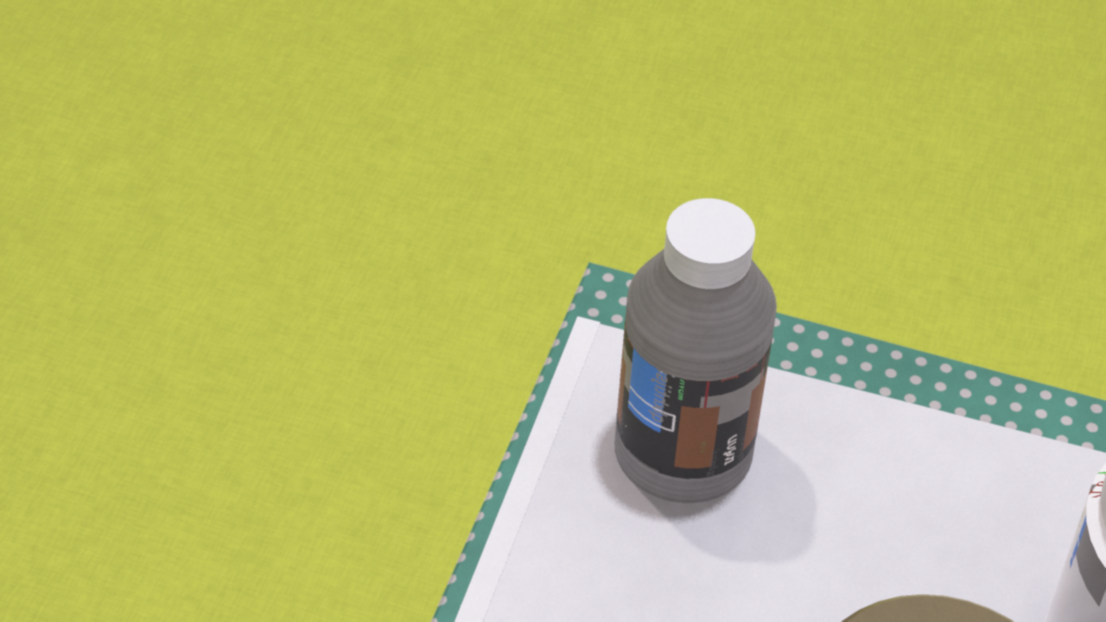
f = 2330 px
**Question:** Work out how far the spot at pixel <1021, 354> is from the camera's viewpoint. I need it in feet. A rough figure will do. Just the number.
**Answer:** 7

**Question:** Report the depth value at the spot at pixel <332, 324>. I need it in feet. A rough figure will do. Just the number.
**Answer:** 7

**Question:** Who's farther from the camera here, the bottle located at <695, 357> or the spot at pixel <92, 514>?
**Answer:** spot at pixel <92, 514>

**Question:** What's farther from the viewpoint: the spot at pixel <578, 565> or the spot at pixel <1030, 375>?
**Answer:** spot at pixel <1030, 375>

